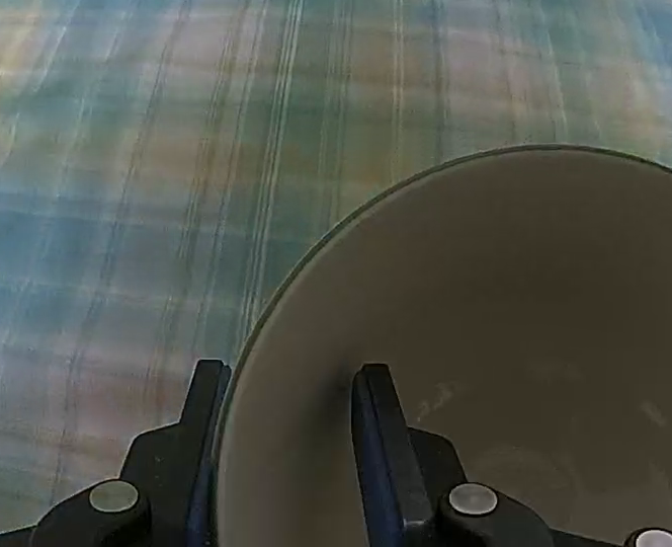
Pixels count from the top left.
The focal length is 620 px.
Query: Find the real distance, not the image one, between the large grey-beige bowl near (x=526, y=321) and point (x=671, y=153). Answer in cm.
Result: approx. 20.1 cm
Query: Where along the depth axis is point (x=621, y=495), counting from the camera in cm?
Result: approx. 13.5 cm
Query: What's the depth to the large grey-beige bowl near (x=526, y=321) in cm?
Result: approx. 13.2 cm
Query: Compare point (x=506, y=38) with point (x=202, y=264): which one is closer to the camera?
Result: point (x=202, y=264)
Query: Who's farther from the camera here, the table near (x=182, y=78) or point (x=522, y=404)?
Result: the table near (x=182, y=78)
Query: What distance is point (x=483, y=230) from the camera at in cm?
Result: approx. 12.0 cm
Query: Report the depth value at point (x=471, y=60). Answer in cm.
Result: approx. 28.7 cm
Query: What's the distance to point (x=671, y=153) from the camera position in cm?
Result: approx. 27.4 cm
